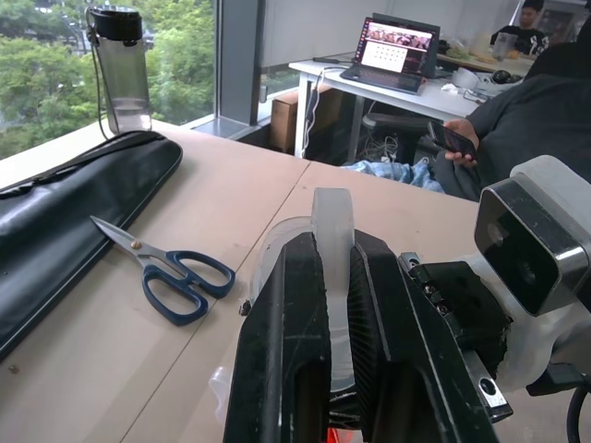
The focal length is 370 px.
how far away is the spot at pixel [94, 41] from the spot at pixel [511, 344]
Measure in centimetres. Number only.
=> 62.1
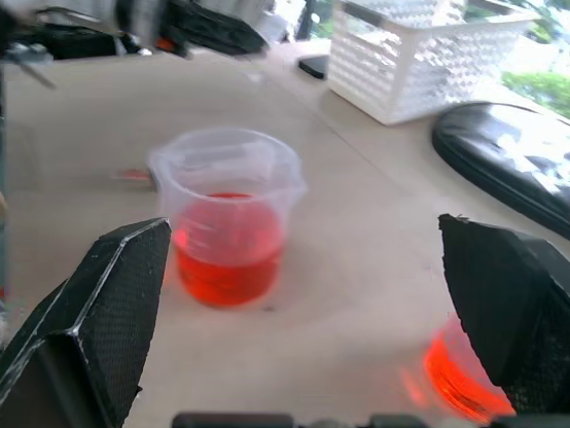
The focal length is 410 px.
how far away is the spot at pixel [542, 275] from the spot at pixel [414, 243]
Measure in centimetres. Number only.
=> 31.3
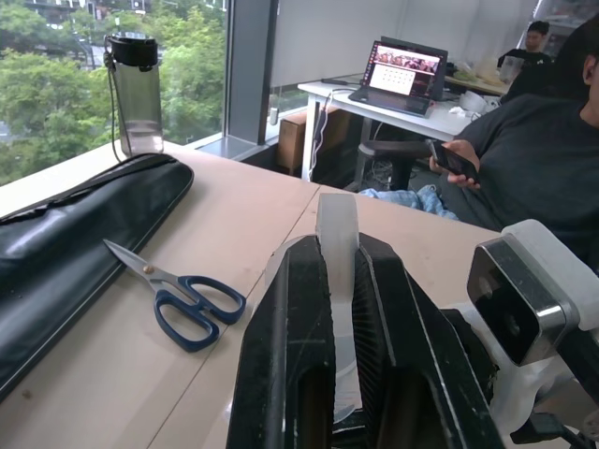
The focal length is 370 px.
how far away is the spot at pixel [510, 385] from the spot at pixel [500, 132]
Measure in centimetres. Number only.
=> 95.6
